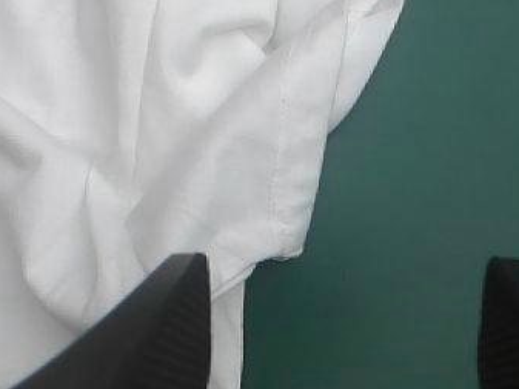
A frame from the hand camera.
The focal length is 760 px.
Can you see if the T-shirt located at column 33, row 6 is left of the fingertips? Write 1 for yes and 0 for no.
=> 1
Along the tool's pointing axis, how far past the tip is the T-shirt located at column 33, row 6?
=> 7 inches.
